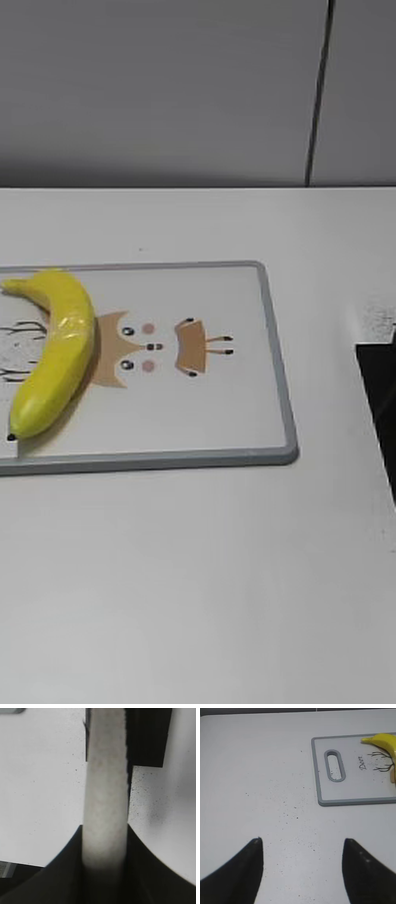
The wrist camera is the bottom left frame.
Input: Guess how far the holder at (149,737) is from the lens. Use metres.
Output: 0.183 m
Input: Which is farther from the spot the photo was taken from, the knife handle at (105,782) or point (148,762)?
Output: point (148,762)
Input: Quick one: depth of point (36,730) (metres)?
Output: 0.204 m
